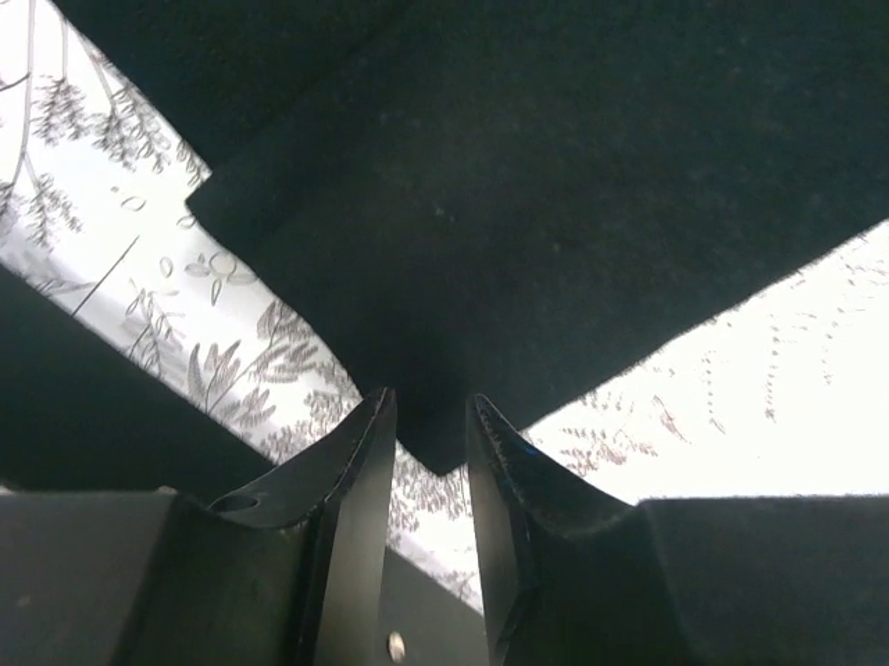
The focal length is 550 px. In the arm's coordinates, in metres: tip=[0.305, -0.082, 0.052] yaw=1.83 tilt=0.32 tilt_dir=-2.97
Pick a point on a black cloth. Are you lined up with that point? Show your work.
Black cloth: pixel (522, 190)
Spot straight below the gripper: (427, 344)
Error right in the image ≈ 0.027 m
Error up in the image ≈ 0.050 m
Image right, in the arm's axes = (cos(yaw), sin(yaw)) = (cos(1.83), sin(1.83)) = (-0.256, 0.967)
Image up, in the arm's axes = (-sin(yaw), cos(yaw)) = (-0.967, -0.256)
Move = error right × image right + error up × image up = 0.027 × (-0.256, 0.967) + 0.050 × (-0.967, -0.256) = (-0.055, 0.013) m
New position = tip + move = (0.305, -0.082) + (-0.055, 0.013) = (0.250, -0.069) m
Distance to move = √((-0.055)² + 0.013²) = 0.057 m
Lined up (within 0.02 m)? 0.057 ≥ 0.02, so no
